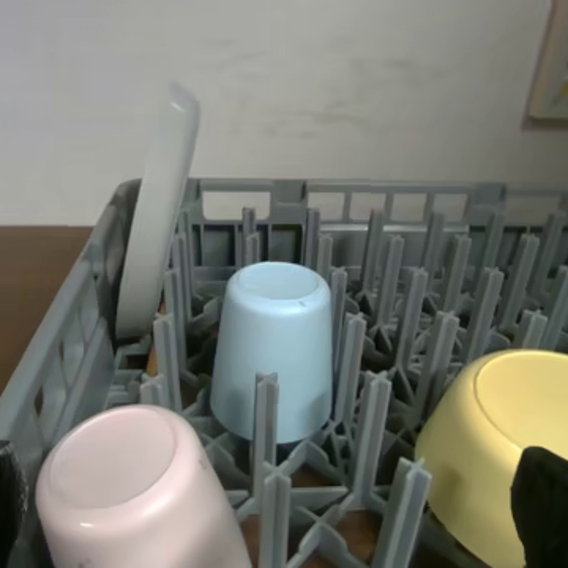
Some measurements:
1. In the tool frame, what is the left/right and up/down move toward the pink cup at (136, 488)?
left by 1.7 inches, down by 2.4 inches
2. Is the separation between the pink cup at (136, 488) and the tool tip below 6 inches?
yes
